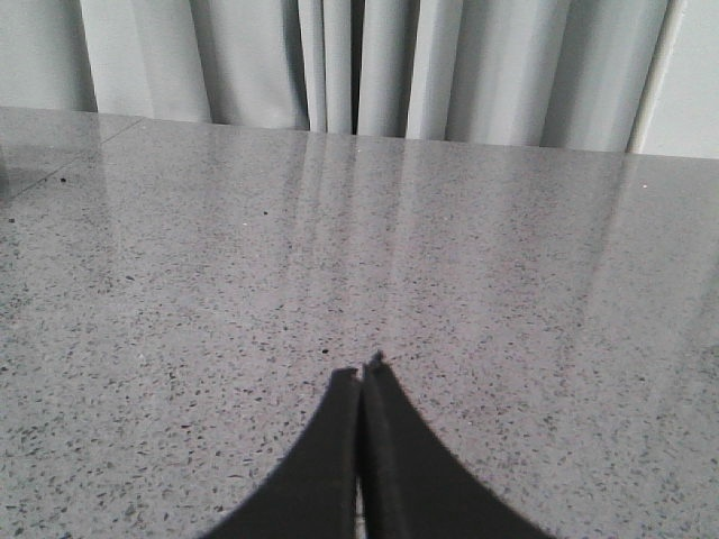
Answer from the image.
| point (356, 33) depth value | 62.9 cm. |
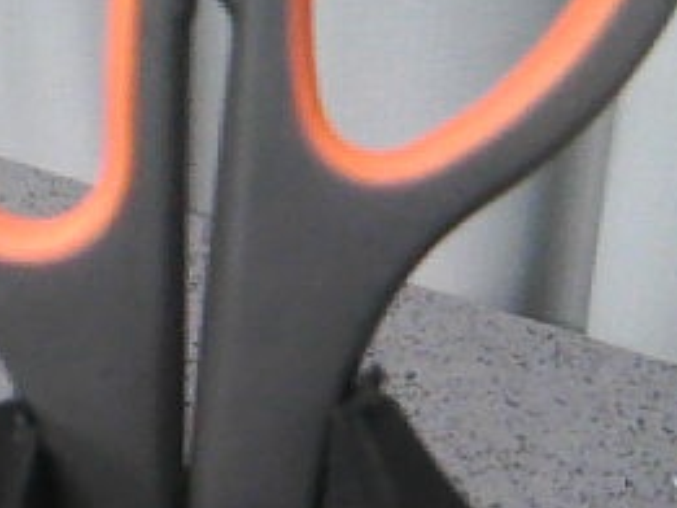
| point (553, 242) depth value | 42.3 cm. |
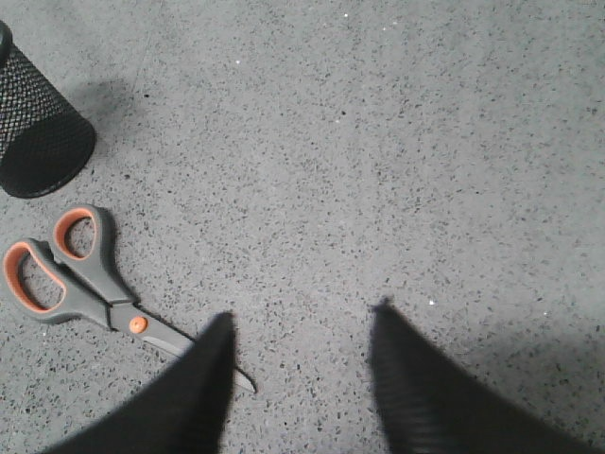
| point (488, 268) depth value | 25.2 cm. |
